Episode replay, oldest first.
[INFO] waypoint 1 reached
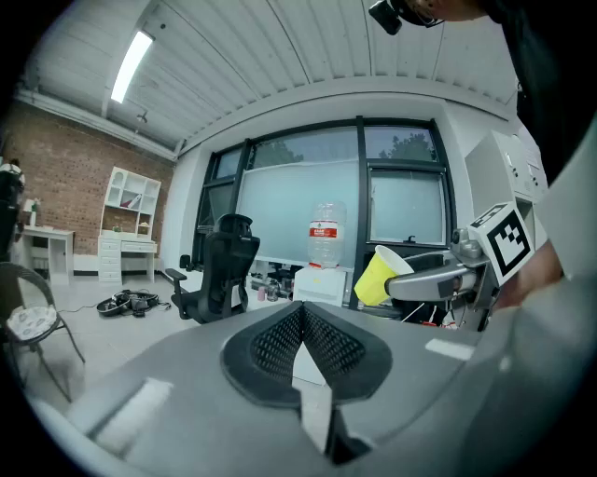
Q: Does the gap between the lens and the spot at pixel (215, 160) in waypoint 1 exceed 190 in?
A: Nope.
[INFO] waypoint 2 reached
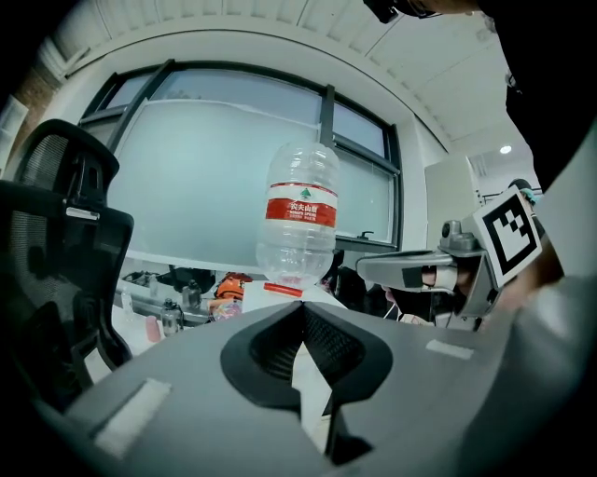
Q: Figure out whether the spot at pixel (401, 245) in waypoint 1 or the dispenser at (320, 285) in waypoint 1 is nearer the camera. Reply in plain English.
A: Going with the dispenser at (320, 285) in waypoint 1.
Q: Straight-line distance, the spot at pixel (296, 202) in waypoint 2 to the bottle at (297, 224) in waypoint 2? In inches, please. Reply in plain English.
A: The distance is about 2.1 in.
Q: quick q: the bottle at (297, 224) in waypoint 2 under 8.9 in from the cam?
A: Nope.
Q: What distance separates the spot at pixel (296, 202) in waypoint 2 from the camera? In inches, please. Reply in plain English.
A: Roughly 13.0 in.
